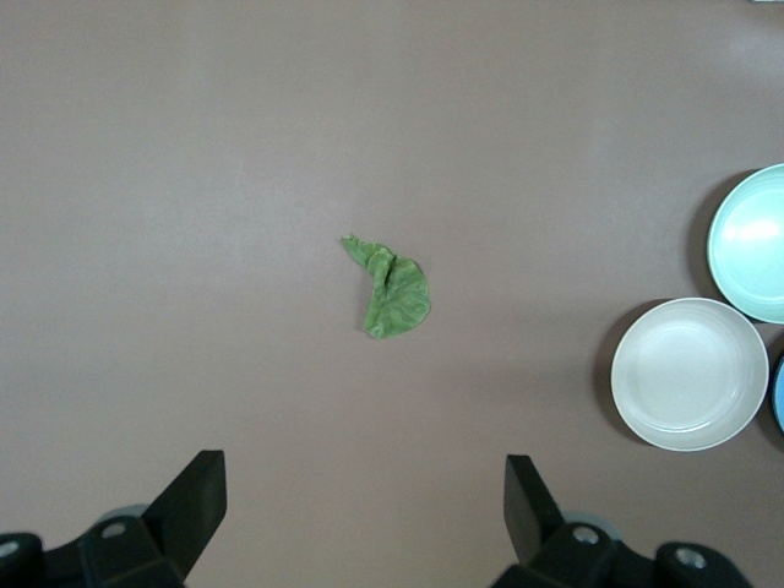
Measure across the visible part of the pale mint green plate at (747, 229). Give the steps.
True span ≈ 16.6 cm
Opposite edges: (745, 179), (745, 312)
Span in pixels = 312 − 179 = 133 px
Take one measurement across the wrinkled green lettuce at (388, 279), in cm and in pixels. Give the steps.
True span ≈ 11.7 cm
Opposite edges: (380, 244), (402, 332)
Span in pixels = √((402 − 380)² + (332 − 244)²) = 91 px
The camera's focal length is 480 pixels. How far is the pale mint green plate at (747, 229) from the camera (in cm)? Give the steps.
Distance = focal length × true span / span in pixels = 480 × 16.6 / 133 = 59.9 cm
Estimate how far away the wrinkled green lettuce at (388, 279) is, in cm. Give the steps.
Distance = focal length × true span / span in pixels = 480 × 11.7 / 91 = 61.7 cm
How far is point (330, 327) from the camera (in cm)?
62.6
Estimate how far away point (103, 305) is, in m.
0.628
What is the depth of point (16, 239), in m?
0.622
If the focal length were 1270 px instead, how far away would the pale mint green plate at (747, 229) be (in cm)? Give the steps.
Distance = focal length × true span / span in pixels = 1270 × 16.6 / 133 = 158.5 cm
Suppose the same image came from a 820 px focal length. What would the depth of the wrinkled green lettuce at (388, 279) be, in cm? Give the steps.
Distance = focal length × true span / span in pixels = 820 × 11.7 / 91 = 105.4 cm
